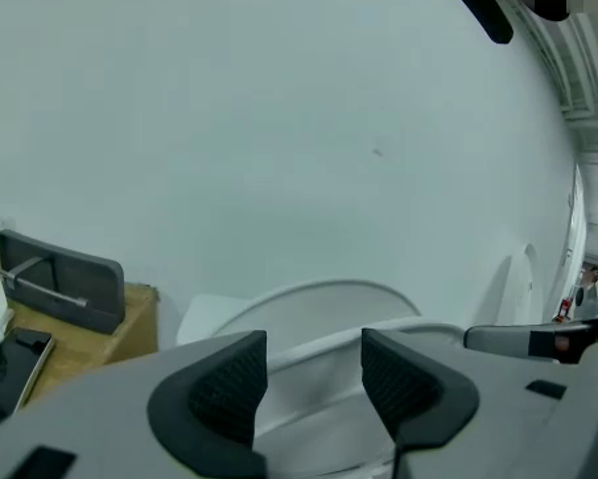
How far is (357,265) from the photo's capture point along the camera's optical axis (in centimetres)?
44.4

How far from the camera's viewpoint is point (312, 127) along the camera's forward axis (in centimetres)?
36.2

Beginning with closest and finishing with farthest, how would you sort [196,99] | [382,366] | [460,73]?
[382,366]
[196,99]
[460,73]

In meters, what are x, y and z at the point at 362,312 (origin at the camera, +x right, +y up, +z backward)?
(0.065, -0.076, -0.194)

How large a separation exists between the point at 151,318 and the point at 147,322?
0.058 ft

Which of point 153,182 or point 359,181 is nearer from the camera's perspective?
point 153,182

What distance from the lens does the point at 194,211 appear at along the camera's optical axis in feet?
1.134

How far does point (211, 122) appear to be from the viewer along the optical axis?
1.049ft

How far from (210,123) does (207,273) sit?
285 mm

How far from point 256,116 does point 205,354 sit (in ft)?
1.258

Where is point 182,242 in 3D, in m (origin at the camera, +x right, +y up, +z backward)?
(-0.220, -0.006, -0.351)

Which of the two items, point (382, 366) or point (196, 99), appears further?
point (196, 99)

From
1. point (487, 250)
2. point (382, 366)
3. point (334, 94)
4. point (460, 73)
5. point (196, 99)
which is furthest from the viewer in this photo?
point (487, 250)

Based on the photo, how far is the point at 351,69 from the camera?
0.350 meters

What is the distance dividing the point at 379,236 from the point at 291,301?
1.084 ft

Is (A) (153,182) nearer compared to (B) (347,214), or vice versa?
(A) (153,182)

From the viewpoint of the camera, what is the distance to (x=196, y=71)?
0.289m

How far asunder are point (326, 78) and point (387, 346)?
18.53 inches

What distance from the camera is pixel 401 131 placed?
15.95 inches

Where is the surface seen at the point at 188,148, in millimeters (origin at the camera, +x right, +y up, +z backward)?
(-203, 164, -320)

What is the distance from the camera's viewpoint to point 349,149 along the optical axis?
1.271ft

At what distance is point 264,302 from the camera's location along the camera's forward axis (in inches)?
7.15

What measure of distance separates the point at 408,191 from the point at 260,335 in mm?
476
